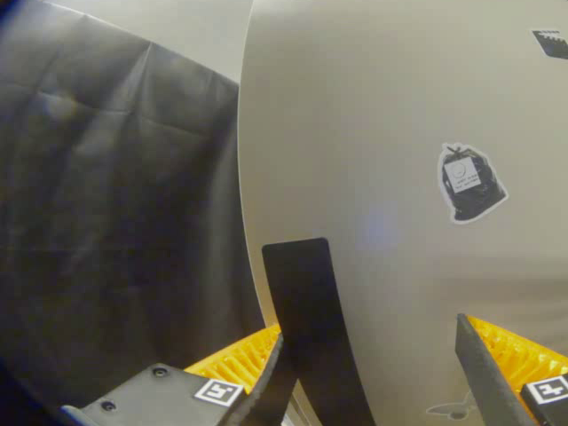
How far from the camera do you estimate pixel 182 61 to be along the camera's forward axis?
79.8 cm

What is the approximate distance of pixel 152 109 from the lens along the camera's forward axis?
2.354 ft

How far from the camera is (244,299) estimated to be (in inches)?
34.34

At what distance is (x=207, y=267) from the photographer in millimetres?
805

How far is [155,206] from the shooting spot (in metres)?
0.718

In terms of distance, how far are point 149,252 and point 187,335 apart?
0.258m

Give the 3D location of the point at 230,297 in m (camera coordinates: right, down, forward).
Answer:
(-0.176, 0.282, 0.836)

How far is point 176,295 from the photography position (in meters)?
0.704

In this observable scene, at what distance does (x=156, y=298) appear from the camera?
661mm

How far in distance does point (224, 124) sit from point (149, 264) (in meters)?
0.569

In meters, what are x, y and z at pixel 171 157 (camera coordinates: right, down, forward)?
(-0.329, -0.167, 0.770)

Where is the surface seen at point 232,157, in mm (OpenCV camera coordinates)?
(-182, -208, 971)

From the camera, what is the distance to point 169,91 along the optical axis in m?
0.764

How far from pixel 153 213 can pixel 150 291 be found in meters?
0.218

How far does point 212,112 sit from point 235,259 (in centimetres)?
54.1

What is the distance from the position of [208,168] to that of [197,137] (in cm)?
11.4

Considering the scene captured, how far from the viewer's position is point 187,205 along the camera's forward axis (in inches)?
31.46
